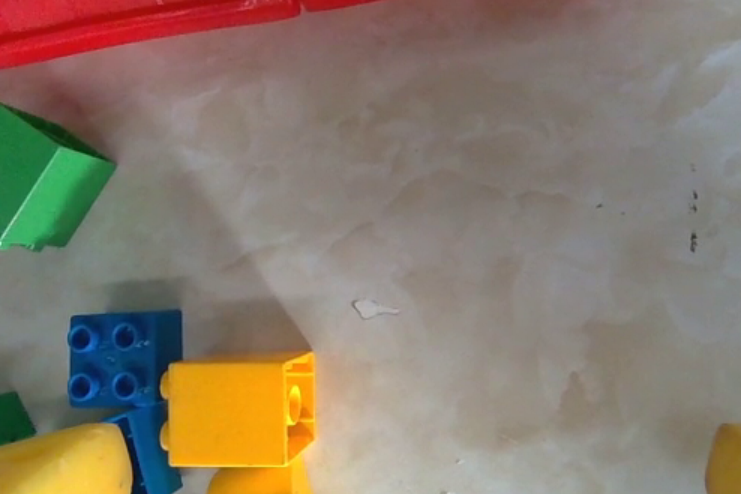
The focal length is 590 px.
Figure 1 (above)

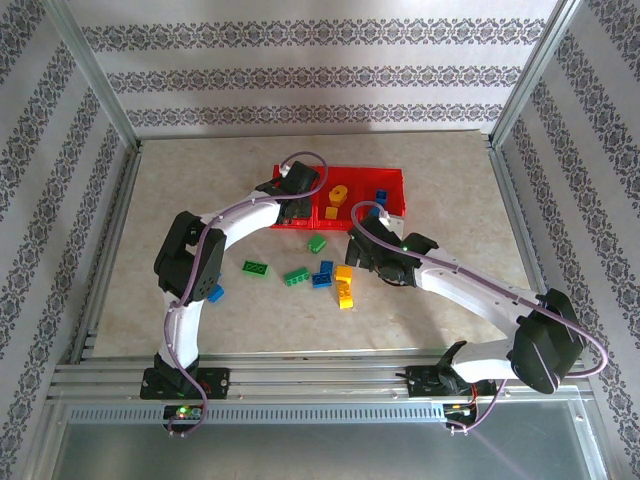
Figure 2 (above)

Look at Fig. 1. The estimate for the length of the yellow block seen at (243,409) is 5 centimeters.
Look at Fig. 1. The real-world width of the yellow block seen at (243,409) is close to 3 centimeters.
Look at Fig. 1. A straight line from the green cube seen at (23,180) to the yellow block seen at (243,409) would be 11 centimeters long.
